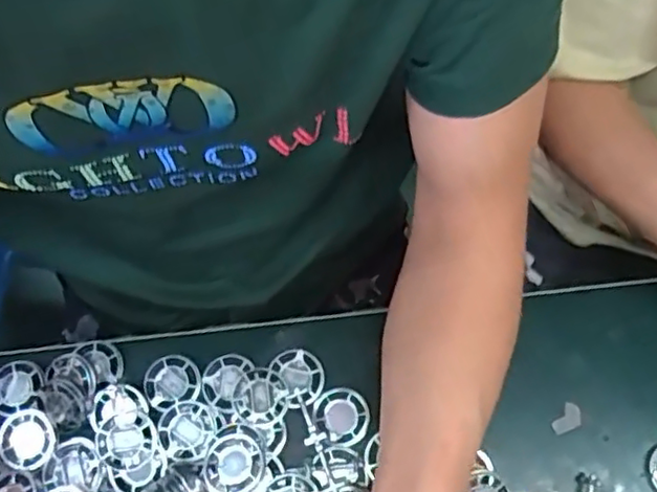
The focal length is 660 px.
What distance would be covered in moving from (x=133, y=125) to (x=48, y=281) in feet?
2.520

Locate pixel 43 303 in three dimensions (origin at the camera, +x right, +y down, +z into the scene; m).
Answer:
(-0.432, 0.087, 0.990)

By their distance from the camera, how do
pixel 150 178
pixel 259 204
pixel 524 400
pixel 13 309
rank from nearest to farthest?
pixel 150 178 → pixel 259 204 → pixel 524 400 → pixel 13 309

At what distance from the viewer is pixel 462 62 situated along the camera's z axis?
1.032 ft

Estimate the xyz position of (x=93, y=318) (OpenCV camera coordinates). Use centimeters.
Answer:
(-22.0, 6.8, 61.2)

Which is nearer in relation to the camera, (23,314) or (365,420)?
(365,420)

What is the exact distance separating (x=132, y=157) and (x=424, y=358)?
19.7cm

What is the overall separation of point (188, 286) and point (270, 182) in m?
0.149

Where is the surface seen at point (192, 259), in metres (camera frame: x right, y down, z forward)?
(-0.100, 0.010, 0.482)

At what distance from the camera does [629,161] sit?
44.9 cm

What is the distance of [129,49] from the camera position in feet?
0.876

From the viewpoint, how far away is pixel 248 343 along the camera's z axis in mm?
475

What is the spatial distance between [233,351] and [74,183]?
0.175 meters

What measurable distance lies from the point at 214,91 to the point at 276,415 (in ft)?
0.802

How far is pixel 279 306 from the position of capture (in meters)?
0.552

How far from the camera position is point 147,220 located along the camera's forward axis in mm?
416

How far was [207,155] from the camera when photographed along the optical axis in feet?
1.139

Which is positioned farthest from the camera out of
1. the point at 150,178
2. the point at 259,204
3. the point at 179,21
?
the point at 259,204

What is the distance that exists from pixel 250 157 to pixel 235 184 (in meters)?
0.040

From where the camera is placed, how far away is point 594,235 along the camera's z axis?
2.128ft

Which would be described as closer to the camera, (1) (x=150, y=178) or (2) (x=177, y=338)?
(1) (x=150, y=178)

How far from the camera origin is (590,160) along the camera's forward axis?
471 mm

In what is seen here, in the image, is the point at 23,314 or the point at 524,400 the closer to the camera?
the point at 524,400
